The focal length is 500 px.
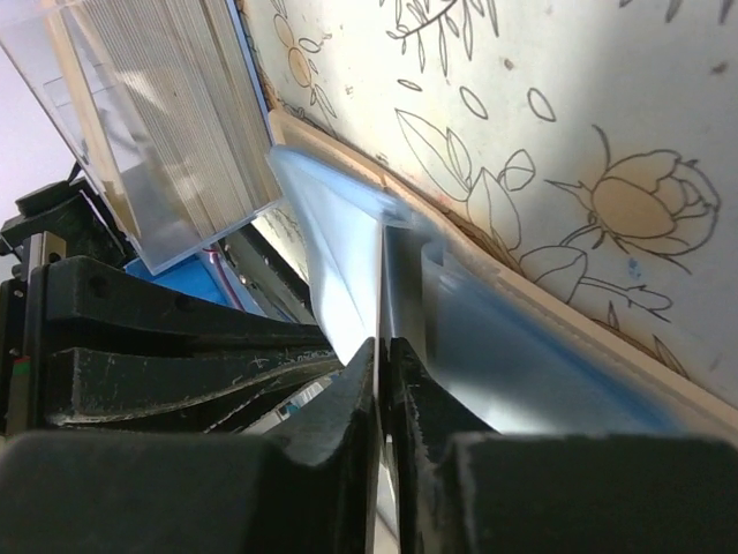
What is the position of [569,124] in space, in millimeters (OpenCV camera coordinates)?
(30, -23, 74)

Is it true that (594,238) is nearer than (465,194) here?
Yes

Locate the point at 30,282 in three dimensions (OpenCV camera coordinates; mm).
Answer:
(-110, 2, 165)

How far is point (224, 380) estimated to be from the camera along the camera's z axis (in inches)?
7.41

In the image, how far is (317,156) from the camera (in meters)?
0.157

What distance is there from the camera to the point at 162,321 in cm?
18.0

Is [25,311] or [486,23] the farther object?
[25,311]

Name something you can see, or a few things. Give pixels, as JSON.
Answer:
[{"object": "clear plastic case", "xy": [160, 127]}]

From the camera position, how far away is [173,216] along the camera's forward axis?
7.14 inches

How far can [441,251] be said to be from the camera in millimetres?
119

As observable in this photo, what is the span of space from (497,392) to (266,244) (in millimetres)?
233

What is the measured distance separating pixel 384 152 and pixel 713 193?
8.0cm

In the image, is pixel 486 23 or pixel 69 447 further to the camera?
pixel 486 23

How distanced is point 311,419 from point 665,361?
61 mm

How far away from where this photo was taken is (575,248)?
0.281 ft

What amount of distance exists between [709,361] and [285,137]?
145 mm

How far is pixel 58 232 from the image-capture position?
16.48 inches

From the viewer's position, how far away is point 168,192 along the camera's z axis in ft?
0.575
